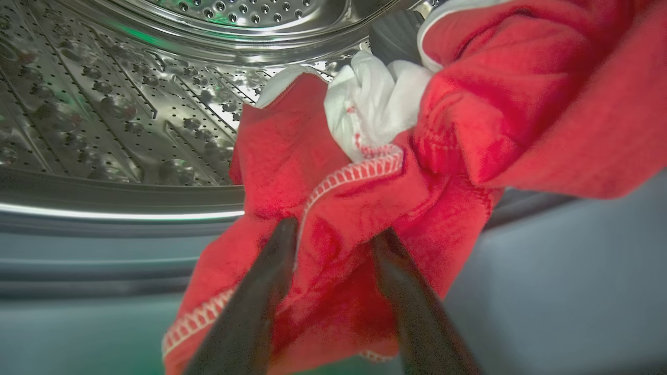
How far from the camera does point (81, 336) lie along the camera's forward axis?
0.085 metres

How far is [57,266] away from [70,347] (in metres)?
0.032

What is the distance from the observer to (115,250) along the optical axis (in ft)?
0.362

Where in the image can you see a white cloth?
(369, 104)

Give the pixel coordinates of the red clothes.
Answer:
(334, 219)

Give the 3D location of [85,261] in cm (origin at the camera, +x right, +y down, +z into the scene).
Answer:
(-10.3, 3.3, 10.1)

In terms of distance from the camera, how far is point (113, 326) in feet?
0.301

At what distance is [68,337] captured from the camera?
0.083m

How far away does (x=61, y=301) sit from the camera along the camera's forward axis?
87mm

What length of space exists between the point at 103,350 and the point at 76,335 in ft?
0.036

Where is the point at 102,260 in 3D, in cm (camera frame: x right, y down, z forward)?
(-9.9, 3.4, 10.5)

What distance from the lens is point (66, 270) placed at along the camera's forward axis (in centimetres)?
9.5

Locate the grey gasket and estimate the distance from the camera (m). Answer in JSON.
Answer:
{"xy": [104, 245], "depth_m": 0.109}

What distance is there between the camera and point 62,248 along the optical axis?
0.326ft

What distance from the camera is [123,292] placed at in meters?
0.100

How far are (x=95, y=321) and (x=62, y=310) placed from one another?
0.038ft

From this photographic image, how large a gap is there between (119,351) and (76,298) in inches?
1.02
